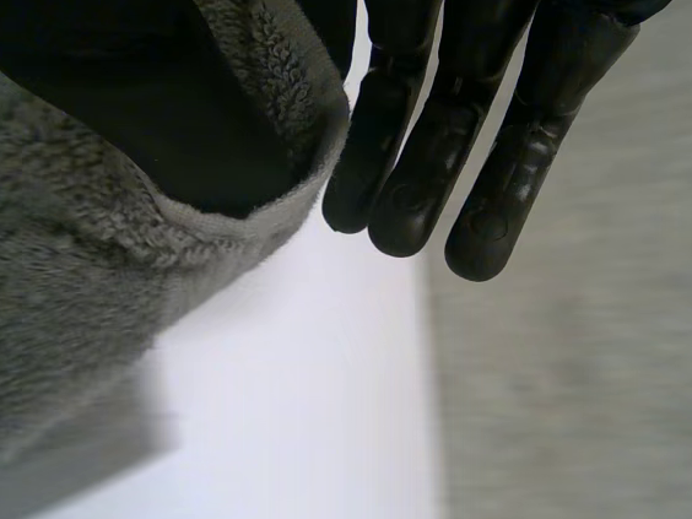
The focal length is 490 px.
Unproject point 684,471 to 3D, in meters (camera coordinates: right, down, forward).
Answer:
(0.331, 0.208, 0.475)

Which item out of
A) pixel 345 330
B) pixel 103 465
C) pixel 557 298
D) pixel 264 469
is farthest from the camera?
pixel 557 298

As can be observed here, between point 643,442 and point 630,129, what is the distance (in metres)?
0.318

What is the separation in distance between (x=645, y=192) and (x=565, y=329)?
0.527ft

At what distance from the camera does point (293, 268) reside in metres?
0.314

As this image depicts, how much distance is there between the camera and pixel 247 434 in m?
0.252

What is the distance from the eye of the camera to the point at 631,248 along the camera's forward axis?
0.497 meters

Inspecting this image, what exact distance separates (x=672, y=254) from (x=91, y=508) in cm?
52.7

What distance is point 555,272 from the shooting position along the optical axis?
20.77 inches

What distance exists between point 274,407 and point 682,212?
44.2 cm

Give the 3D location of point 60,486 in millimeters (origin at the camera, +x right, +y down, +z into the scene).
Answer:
(-99, 79, 163)

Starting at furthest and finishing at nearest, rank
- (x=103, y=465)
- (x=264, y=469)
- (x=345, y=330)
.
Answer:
(x=345, y=330) > (x=264, y=469) > (x=103, y=465)

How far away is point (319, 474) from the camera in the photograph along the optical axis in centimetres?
32.0

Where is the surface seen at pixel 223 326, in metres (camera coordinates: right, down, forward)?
(-0.062, 0.034, 0.242)

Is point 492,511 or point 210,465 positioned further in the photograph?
point 492,511

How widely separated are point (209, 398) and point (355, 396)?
176mm

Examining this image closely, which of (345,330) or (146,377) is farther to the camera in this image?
(345,330)

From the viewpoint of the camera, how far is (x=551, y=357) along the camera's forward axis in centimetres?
52.7

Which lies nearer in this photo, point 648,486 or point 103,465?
point 103,465

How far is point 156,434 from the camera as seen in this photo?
0.650 ft

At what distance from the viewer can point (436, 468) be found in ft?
1.859

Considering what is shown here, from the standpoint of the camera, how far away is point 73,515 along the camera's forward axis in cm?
16.5

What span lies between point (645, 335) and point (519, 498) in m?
0.225
